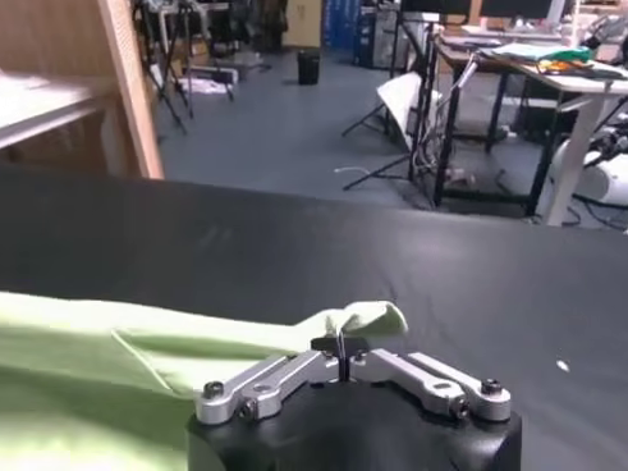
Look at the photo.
Q: Along the viewing direction, how far away is point x=537, y=376? (Unit: centimeters) A rough figure will do.
A: 29
Q: Give an estimate of the distance between point x=411, y=97 and point x=294, y=151. (Unit: centimeters) A rough figure will do.
A: 95
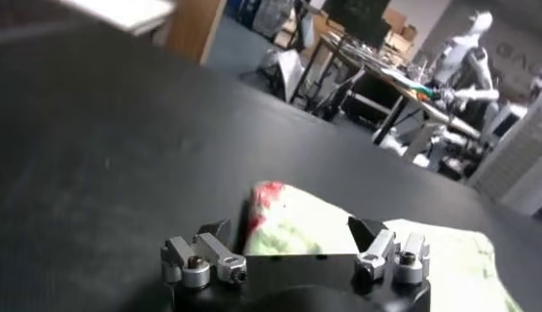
Q: Along the viewing direction, how far away is point x=487, y=193? (Unit: centimeters) A rough figure will do.
A: 140
Q: Give an estimate of the distance between point x=487, y=193 and point x=305, y=0. (Unit: centimeters) A rough figure will do.
A: 221
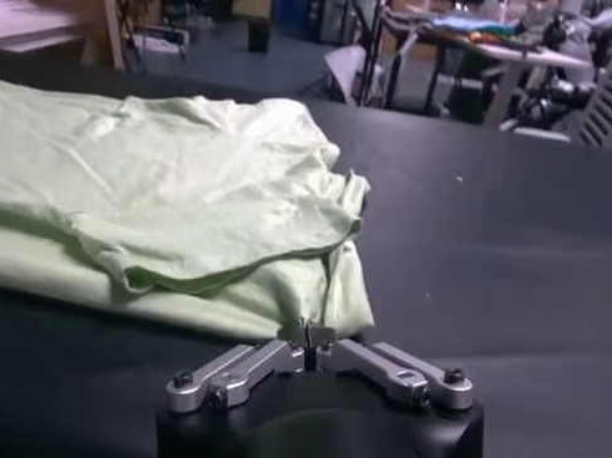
Q: Along the viewing direction, how far away is point x=577, y=230? (Unit: centimeters) A rough figure will do.
A: 40
Q: Give an estimate of the distance between point x=49, y=321 and point x=319, y=45. (Unit: centimeters) A rough figure will do.
A: 620
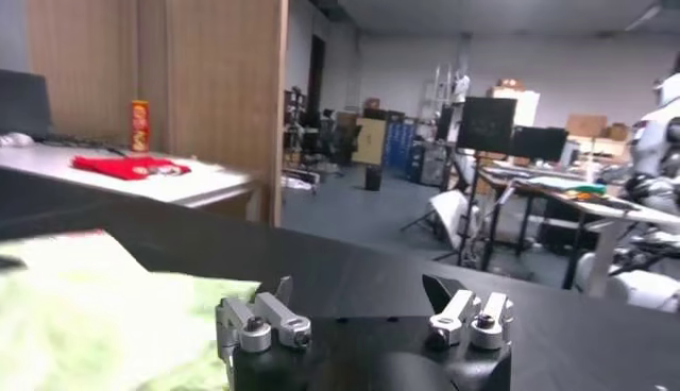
Q: Along the viewing direction, how far away is point x=398, y=72? (Unit: centimeters) A rough figure will do.
A: 778
Q: Give an estimate of the distance between point x=165, y=95 and point x=315, y=183. (Unit: centimeters) A rough figure will do.
A: 362
